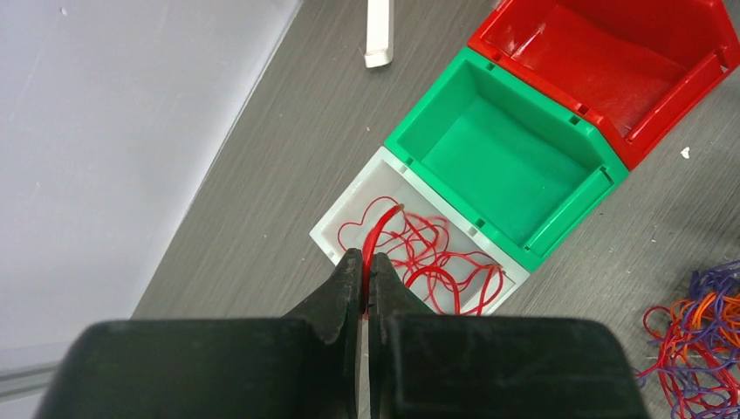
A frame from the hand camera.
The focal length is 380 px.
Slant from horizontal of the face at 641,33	87 deg
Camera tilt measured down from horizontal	63 deg
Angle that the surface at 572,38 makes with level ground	1 deg
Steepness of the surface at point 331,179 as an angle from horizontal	0 deg
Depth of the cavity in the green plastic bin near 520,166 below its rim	7.6 centimetres
